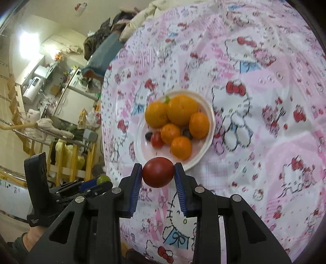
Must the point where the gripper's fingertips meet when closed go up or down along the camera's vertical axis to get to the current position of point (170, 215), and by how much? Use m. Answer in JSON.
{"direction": "down", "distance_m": 0.120}

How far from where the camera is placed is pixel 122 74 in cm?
49.3

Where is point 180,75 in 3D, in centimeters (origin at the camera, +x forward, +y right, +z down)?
(30.2, 5.8, -15.8)

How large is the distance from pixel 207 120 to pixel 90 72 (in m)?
0.54

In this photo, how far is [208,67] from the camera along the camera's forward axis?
25.2cm

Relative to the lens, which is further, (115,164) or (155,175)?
(115,164)

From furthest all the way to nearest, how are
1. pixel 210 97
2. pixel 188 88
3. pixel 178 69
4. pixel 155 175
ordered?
pixel 178 69 → pixel 188 88 → pixel 210 97 → pixel 155 175

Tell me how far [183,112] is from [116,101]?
32.0cm

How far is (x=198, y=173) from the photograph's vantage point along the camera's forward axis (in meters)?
0.21

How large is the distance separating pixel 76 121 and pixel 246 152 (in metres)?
2.60

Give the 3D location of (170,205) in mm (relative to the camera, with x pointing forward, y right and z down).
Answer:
(221, 25, 139)

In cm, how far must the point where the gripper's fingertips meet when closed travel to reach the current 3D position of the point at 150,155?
16.2

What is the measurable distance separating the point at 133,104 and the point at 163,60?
0.642 ft

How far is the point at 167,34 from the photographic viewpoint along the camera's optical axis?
39.0 centimetres

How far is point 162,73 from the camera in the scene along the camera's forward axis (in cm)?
34.4

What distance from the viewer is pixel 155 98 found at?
0.34 meters

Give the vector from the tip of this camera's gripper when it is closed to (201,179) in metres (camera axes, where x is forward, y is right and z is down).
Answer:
(0.073, 0.074, 0.041)

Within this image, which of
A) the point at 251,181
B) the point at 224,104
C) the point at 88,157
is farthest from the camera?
the point at 88,157

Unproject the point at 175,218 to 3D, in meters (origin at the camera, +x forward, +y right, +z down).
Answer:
(0.198, 0.033, 0.157)

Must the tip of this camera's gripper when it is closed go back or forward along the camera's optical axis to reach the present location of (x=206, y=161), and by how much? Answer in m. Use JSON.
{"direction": "forward", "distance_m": 0.075}

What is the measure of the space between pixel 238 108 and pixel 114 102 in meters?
0.44

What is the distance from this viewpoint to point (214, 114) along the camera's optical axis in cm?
20.5

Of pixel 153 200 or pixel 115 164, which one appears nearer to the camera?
pixel 153 200

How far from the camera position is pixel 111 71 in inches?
19.20

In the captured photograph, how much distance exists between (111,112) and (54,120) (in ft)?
6.94

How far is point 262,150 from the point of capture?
142 millimetres

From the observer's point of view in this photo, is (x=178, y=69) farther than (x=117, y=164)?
No
